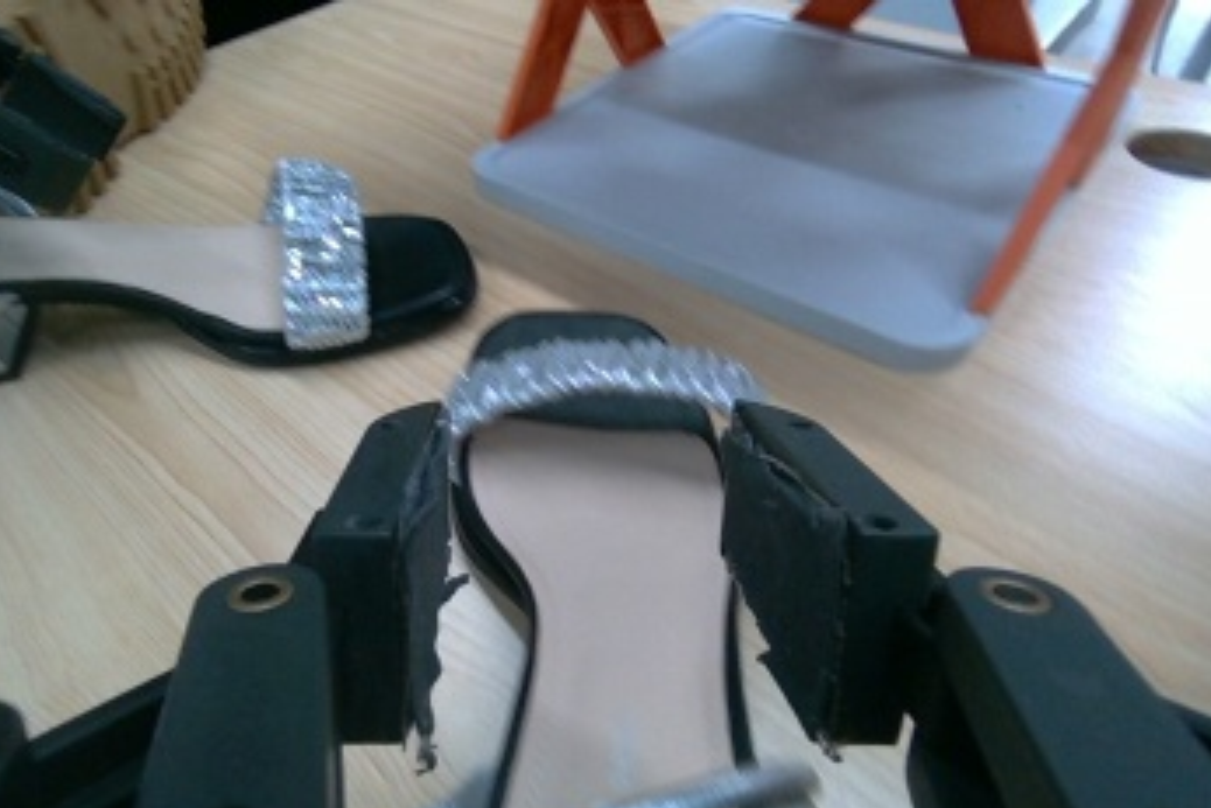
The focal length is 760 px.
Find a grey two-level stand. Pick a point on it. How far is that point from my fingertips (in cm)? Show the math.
Where the fingertips would meet: at (583, 463), depth ~ 11.2 cm
Grey two-level stand: at (834, 194), depth ~ 33.9 cm
Ahead = object depth - fingertip depth = 33.9 - 11.2 = 22.7 cm
Right of the fingertips ~ 13.0 cm
Down from the fingertips ~ -10.7 cm
Distance = sqrt(ahead**2 + right**2 + down**2) = sqrt(22.7**2 + 13.0**2 + (-10.7)**2) = 28.3 cm
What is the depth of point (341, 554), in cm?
7.2
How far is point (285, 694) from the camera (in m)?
0.055
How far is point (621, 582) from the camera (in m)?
0.203
